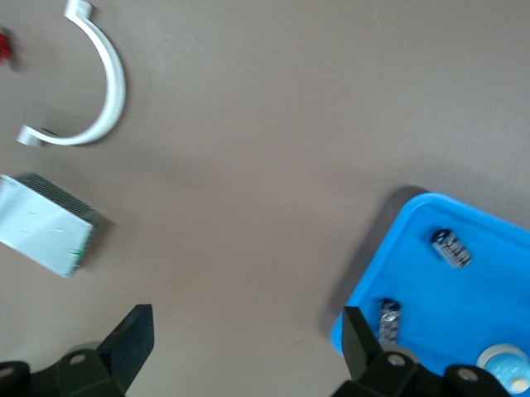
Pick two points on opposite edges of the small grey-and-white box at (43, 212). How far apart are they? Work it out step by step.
True span ≈ 10.5 cm
Edge pixels: (21, 253), (58, 187)
Span in the image = √((58 - 21)² + (253 - 187)²) = 76 px
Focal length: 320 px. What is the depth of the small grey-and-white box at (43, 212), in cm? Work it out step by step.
Distance from the camera = focal length × true span / span in the image = 320 × 10.5 / 76 = 44.2 cm
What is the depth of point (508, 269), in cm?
43.0
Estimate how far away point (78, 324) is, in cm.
52.2
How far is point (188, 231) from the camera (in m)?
0.459
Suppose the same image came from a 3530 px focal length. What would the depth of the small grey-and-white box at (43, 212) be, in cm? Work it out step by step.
Distance from the camera = focal length × true span / span in the image = 3530 × 10.5 / 76 = 487.7 cm
